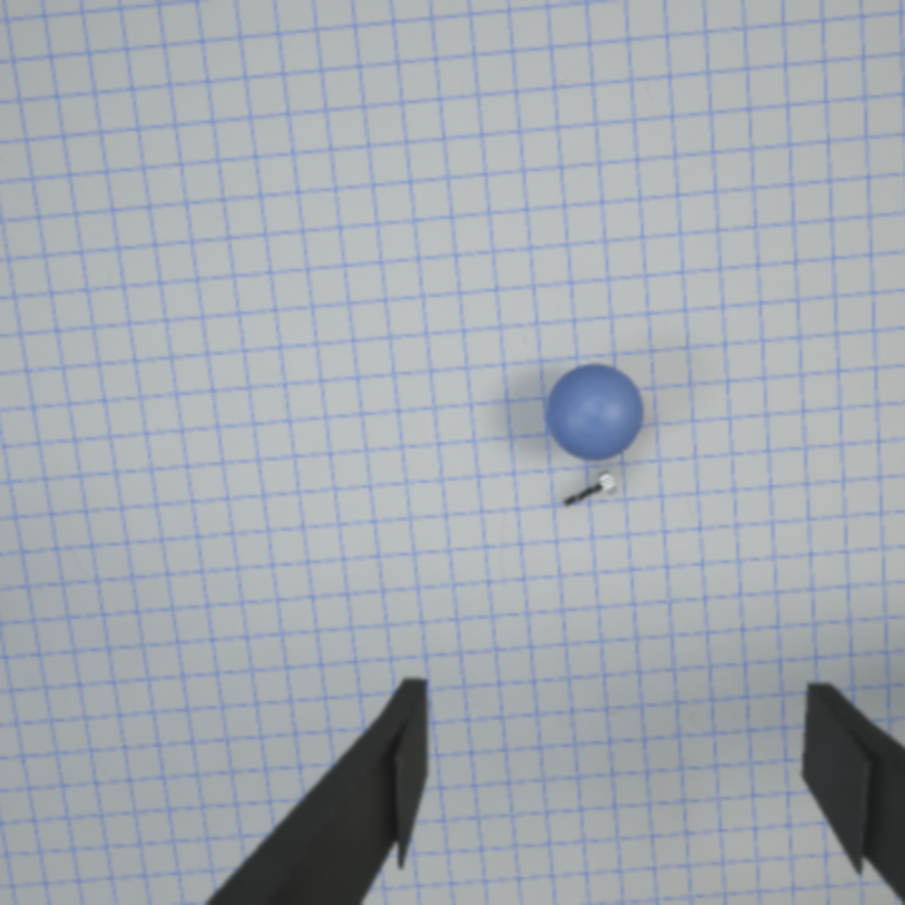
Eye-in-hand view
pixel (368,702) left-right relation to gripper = left
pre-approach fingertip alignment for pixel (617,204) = 25 mm right / 158 mm up
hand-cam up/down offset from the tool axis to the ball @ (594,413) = 45 mm up
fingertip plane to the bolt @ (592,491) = 282 mm
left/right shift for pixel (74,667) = 305 mm left
